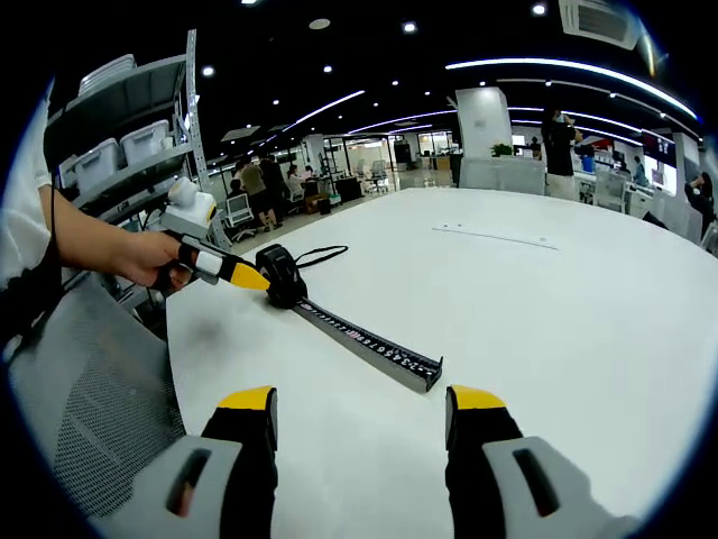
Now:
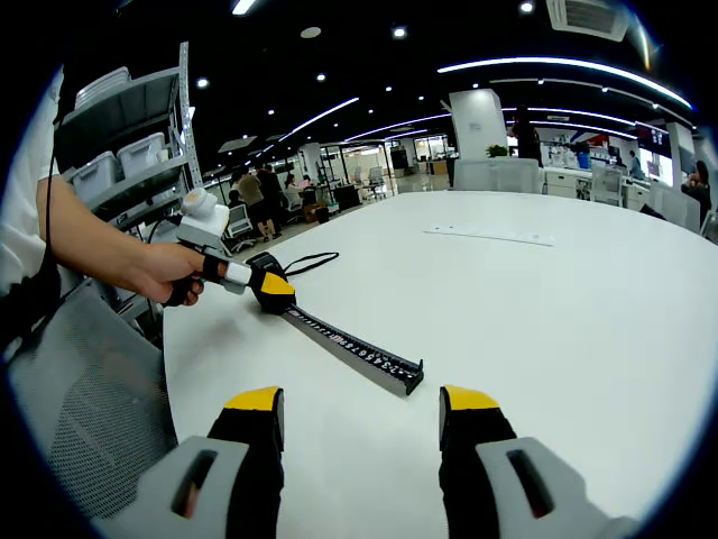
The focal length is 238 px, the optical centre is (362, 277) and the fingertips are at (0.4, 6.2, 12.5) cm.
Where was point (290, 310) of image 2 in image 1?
[301, 303]
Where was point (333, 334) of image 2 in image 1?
[349, 329]
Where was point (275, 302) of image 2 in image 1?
[286, 295]
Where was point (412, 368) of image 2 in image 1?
[432, 365]
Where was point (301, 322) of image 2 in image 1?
[314, 316]
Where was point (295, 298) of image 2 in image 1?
[307, 291]
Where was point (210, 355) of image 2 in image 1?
[218, 347]
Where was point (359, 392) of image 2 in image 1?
[375, 388]
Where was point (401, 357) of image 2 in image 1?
[419, 354]
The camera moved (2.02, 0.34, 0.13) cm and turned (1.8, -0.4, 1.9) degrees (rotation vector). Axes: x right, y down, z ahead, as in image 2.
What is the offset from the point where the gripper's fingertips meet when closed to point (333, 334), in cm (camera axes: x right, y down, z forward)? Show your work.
Same point in image 1: (349, 329)
Lens distortion: small
Corrected for the turn = (349, 329) rotated by (-1.8, 0.4, -1.9) degrees = (352, 337)
Disparity in x = 352 - 333 = 19 px
Pixels from centre = 352 - 362 = -10 px
Depth = (focal length × move right - pixels from centre × move ahead) / disparity = (238 × 2.02 - (-10) × 0.13) / 19 = (480.76 - (-1.3)) / 19 = 482.06 / 19 = 25.4 cm
Right of the camera ≈ -3.2 cm
Down from the camera ≈ 6.2 cm
From the fingertips = (right, down, depth) - fingertips = (-3.2, 6.2, 25.4) - (0.4, 6.2, 12.5) = (-3.6, 0.0, 12.9) cm
Between the fingers? no
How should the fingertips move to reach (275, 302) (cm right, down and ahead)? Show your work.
Same point in image 1: (286, 295)
Lens distortion: too large to triangulate
Estimated depth ≈ 32.4 cm
Right of the camera ≈ -12.6 cm
Down from the camera ≈ 3.6 cm
From the fingertips = (right, down, depth) - fingertips = (-12.6, 3.6, 32.4) - (0.4, 6.2, 12.5) = (-13.0, -2.6, 19.9) cm
Between the fingers? no
